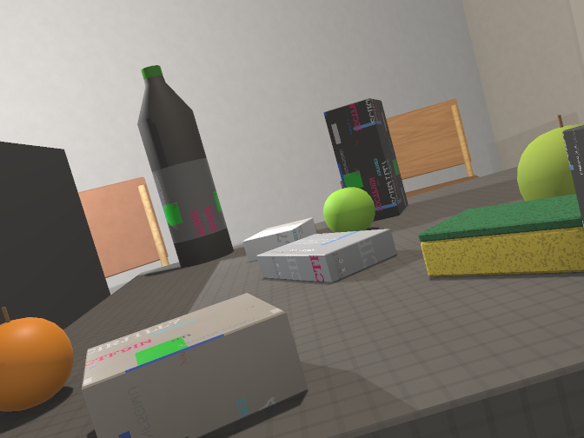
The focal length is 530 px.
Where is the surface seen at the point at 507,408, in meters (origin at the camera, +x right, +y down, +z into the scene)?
(0.083, 0.073, 0.201)

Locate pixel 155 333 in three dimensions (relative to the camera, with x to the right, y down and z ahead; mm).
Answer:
(-70, 59, 273)

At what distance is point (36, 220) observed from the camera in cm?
73.8

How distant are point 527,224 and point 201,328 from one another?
0.20 m

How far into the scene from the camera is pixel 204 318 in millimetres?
275

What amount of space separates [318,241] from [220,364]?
30.6 cm

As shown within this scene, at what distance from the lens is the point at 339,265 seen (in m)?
0.45

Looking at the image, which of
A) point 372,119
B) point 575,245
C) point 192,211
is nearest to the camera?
point 575,245

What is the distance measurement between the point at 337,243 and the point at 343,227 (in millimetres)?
171

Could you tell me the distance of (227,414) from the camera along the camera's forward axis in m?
0.23

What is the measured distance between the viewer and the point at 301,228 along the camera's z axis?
2.285ft

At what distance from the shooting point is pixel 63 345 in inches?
13.50

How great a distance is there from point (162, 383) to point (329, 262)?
0.790 ft

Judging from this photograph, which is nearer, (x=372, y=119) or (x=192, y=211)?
(x=372, y=119)

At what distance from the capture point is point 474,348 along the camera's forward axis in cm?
24.2

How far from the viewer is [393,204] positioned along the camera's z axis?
735mm

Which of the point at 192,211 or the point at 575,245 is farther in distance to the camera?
the point at 192,211

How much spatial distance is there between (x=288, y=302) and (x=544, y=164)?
22.5 centimetres

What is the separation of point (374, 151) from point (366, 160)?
1.7 cm

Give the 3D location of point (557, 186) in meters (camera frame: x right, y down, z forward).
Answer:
(0.200, -0.024, 0.393)

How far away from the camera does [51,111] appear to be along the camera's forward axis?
8.806 feet

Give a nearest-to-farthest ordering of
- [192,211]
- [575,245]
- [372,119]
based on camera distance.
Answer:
[575,245] < [372,119] < [192,211]
